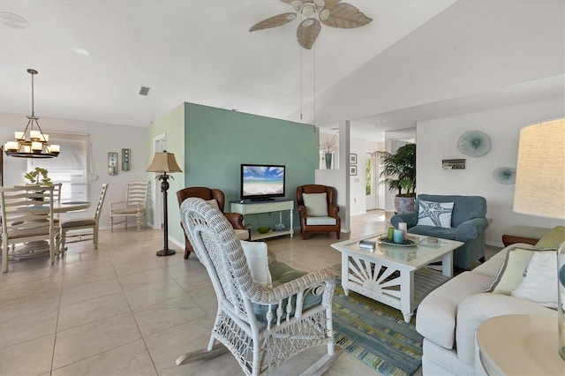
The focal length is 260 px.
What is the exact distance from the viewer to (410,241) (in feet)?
8.54

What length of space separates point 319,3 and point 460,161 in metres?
3.59

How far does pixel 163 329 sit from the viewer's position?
194cm

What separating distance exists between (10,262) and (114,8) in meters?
3.48

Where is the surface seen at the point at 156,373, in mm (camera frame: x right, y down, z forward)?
(-742, 1096, 1510)

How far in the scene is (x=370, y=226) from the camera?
5.88 m

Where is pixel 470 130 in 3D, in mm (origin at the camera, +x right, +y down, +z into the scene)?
(3198, -986, 4363)

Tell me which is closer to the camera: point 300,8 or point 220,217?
point 220,217

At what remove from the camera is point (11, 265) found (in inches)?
129

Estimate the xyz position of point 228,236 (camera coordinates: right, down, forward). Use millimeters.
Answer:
(-241, 218, 1137)

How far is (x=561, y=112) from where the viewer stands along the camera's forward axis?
354 cm

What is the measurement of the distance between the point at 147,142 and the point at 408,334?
20.3 feet

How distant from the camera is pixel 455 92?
3.62 m

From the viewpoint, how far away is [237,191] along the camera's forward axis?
4.58 m

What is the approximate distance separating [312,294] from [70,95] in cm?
538

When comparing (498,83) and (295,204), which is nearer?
(498,83)

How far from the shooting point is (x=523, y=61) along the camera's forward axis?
10.1ft

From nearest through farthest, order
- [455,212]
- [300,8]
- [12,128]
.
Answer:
[300,8] < [455,212] < [12,128]

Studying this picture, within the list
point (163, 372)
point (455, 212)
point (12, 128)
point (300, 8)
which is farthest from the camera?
point (12, 128)

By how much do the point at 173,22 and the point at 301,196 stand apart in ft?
11.1

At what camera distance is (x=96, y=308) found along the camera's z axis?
224 centimetres

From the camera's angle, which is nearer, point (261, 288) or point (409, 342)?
point (261, 288)

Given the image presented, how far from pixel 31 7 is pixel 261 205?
3594 millimetres
